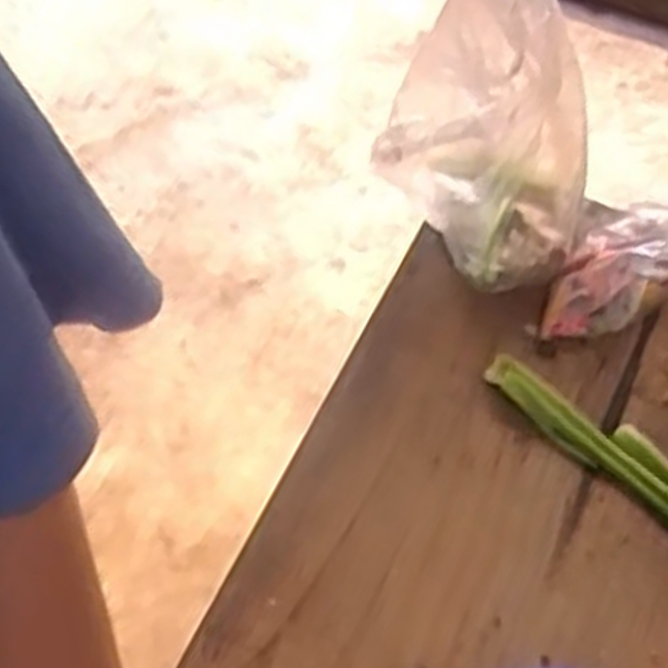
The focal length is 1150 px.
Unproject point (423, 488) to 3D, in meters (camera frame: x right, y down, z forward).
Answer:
(0.056, 0.096, 0.720)

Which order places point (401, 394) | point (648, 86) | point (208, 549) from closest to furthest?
point (401, 394), point (208, 549), point (648, 86)

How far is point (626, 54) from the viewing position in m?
2.412

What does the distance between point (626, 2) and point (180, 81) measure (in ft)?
3.434

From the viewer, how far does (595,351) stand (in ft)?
2.567

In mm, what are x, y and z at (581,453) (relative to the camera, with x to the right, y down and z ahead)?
(159, 77, 736)

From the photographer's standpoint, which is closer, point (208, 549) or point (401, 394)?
point (401, 394)

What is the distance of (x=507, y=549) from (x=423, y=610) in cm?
6.9

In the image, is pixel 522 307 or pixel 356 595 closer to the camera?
pixel 356 595

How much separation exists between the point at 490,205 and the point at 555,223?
51mm

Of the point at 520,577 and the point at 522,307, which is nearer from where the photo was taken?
the point at 520,577

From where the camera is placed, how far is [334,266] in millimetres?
1937

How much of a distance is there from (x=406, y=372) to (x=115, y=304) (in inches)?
14.36

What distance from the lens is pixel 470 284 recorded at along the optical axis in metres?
0.808

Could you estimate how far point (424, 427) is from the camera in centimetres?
73.8

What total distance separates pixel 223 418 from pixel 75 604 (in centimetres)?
137.2

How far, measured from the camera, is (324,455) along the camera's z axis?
2.382 feet

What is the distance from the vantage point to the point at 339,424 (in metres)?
0.737

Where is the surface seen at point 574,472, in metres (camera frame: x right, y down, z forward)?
(0.153, 0.088, 0.731)

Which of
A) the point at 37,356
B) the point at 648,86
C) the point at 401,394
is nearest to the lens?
the point at 37,356

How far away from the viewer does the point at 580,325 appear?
2.559 feet

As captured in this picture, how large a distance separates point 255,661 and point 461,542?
0.142 metres

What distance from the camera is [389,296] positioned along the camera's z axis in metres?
0.814
